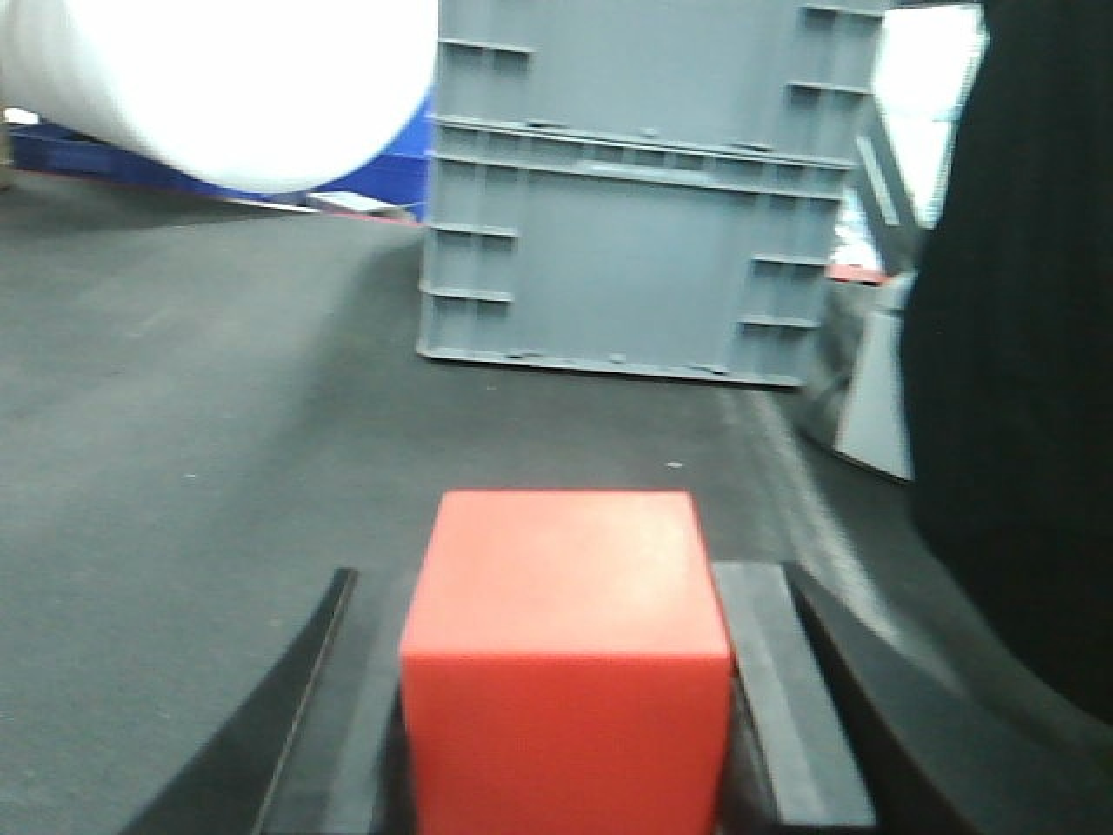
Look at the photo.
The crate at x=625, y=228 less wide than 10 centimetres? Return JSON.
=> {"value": false}
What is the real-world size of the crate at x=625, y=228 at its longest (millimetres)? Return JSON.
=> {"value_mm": 381}
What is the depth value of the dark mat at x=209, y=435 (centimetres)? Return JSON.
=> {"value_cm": 65.9}
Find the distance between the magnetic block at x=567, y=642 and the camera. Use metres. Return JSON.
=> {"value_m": 0.086}
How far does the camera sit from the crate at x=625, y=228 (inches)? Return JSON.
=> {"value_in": 32.1}
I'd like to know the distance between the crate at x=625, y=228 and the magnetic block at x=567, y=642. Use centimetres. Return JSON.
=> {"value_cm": 75.3}
